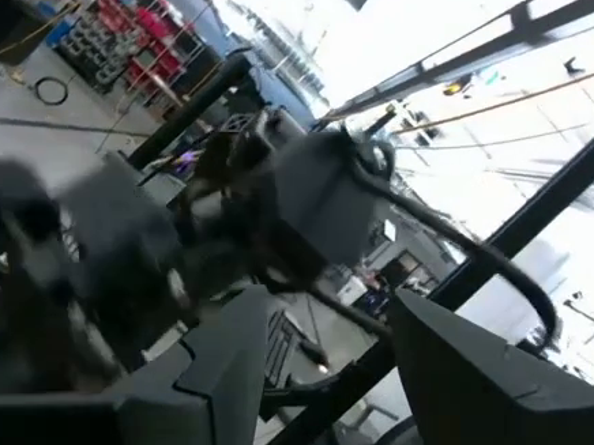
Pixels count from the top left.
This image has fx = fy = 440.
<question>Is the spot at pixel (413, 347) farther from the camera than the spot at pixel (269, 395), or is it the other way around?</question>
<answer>the spot at pixel (269, 395)</answer>
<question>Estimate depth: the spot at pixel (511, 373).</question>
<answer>64 mm</answer>
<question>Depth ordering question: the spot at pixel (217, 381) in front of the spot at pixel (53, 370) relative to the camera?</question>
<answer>yes</answer>
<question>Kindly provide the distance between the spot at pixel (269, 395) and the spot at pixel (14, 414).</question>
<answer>678 mm</answer>
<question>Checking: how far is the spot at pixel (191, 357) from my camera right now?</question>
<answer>69 mm</answer>
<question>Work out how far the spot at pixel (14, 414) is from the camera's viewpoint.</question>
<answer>34 mm</answer>
